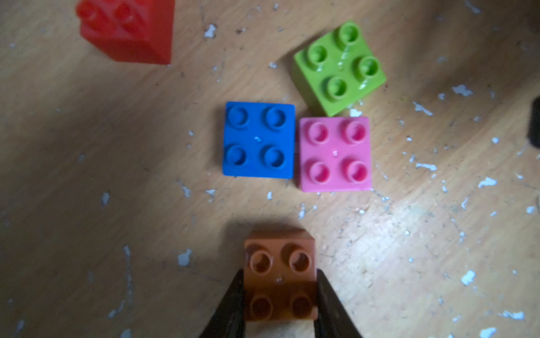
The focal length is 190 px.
Query: What's the minimum gripper opening that fits around the pink brick near (334, 139), in inches? Leave out the unit.
Result: 1.2
Query: depth from camera for the pink brick near (334, 139)
(Unit: inches) Leave out the unit.
Result: 3.3
